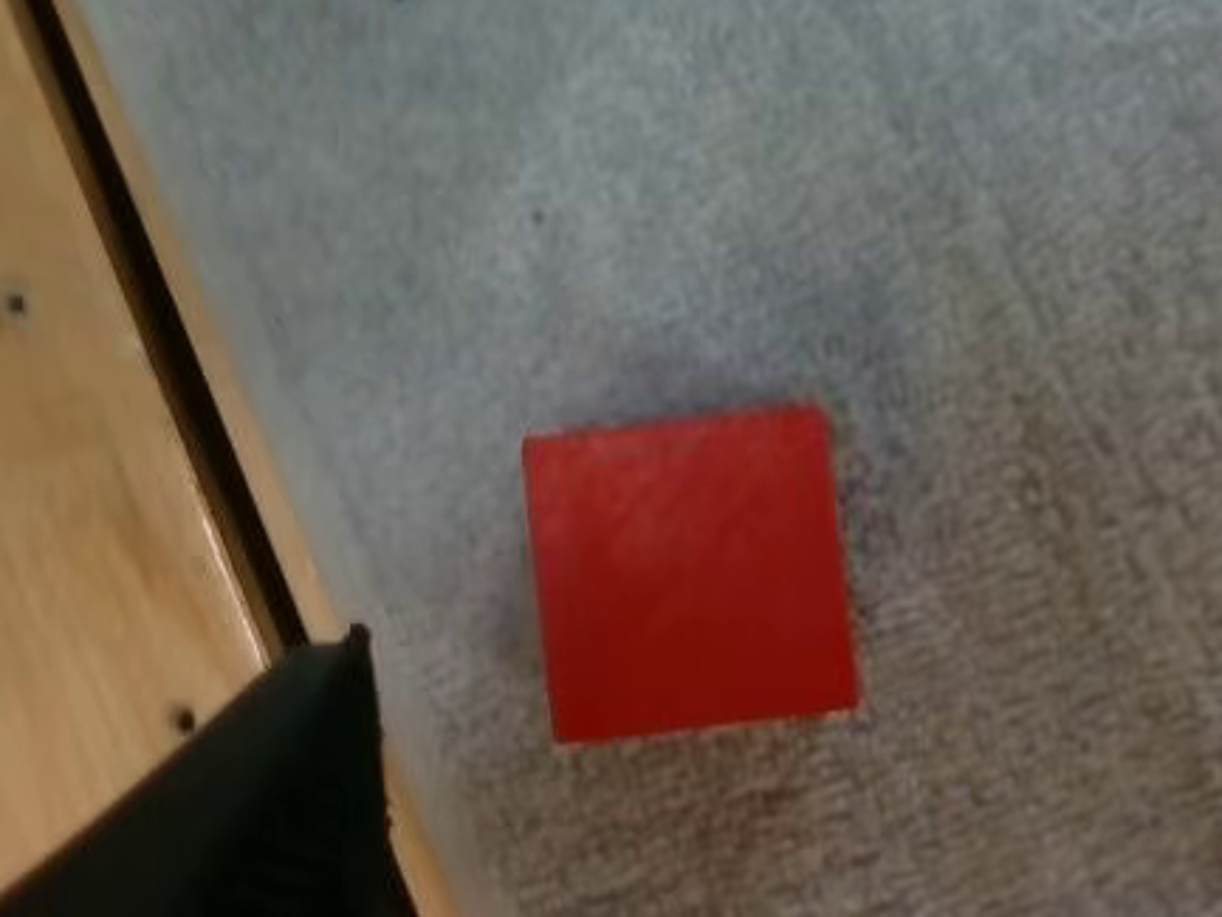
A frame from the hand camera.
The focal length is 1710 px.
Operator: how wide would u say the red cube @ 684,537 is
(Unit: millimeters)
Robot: Just about 39 millimeters.
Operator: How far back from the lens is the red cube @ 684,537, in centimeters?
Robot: It's about 22 centimeters away.
